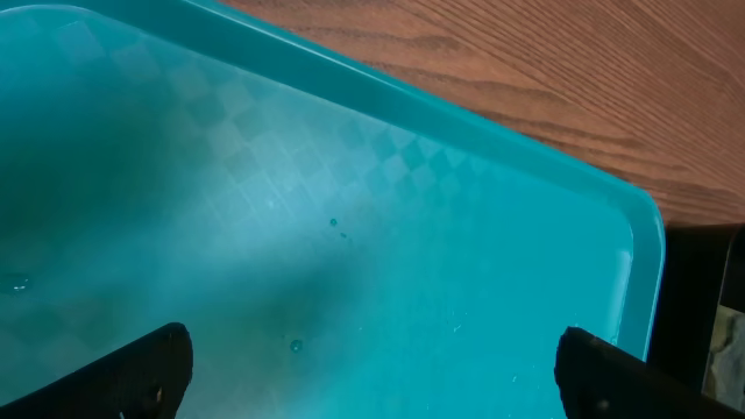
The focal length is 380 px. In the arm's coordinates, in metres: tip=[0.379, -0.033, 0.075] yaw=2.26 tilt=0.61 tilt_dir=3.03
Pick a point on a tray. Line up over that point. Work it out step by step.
Tray: at (257, 197)
Where the gripper would land: (288, 277)
Gap right in the image ≈ -0.013 m
Gap up in the image ≈ 0.036 m
Image right, in the arm's axes = (cos(yaw), sin(yaw)) = (cos(2.26), sin(2.26)) = (-0.636, 0.772)
Image up, in the arm's axes = (-sin(yaw), cos(yaw)) = (-0.772, -0.636)
Move = gap right · image right + gap up · image up = -0.013 · (-0.636, 0.772) + 0.036 · (-0.772, -0.636) = (-0.020, -0.033) m
Target = tip + move = (0.379, -0.033) + (-0.020, -0.033) = (0.359, -0.066) m
Length of the move = √((-0.020)² + (-0.033)²) = 0.039 m
Lined up to begin with (within 0.02 m)? 0.039 ≥ 0.02, so no
